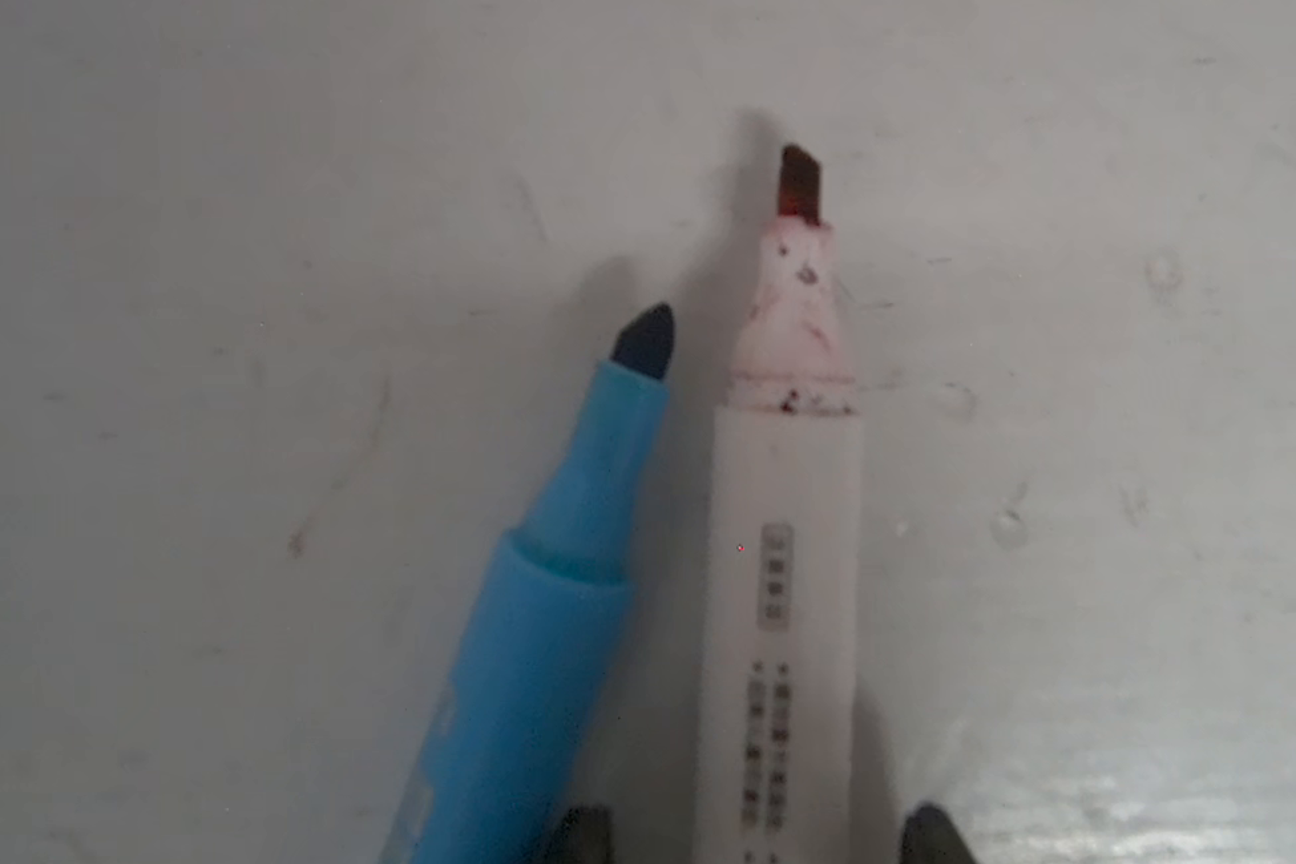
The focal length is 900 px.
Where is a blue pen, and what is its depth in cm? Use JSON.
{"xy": [556, 592], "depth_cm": 8.8}
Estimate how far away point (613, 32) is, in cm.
9.8
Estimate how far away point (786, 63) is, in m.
0.099
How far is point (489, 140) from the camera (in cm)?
9.8
